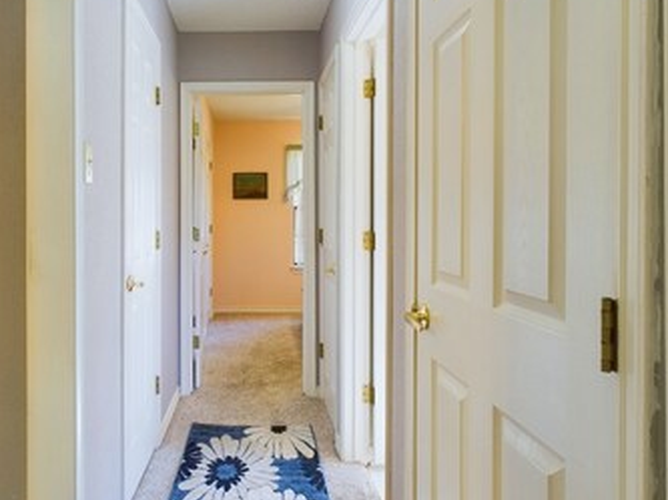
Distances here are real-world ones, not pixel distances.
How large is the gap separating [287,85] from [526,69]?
9.00 ft

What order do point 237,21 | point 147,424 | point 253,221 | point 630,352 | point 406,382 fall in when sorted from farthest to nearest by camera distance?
point 253,221 > point 237,21 > point 147,424 > point 406,382 > point 630,352

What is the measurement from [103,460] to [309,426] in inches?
59.0

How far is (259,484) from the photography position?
2.42m

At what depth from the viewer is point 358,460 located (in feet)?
9.02

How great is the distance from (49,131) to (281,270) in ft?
17.5

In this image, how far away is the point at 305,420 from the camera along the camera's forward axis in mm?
3200

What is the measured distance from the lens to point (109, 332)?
1839 millimetres

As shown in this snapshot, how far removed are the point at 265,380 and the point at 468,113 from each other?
10.2ft

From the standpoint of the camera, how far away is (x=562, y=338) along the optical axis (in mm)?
889

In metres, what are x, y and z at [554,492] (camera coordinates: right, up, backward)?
(0.32, -0.36, -0.95)

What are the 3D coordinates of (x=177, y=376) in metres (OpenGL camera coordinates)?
(-1.01, -0.79, -3.42)

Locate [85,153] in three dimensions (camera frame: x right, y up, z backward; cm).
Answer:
(-74, 28, -148)

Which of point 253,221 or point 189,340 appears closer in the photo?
point 189,340

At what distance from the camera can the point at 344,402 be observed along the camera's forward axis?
280 centimetres

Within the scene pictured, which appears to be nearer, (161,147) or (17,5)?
(17,5)

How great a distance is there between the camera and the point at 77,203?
139 centimetres

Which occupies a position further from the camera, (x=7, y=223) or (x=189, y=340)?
(x=189, y=340)

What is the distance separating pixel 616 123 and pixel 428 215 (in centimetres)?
69

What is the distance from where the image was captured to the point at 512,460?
1059 mm

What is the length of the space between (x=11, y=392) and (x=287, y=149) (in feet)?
16.5

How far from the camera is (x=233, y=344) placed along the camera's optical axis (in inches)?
195

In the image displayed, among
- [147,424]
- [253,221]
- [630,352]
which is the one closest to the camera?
[630,352]
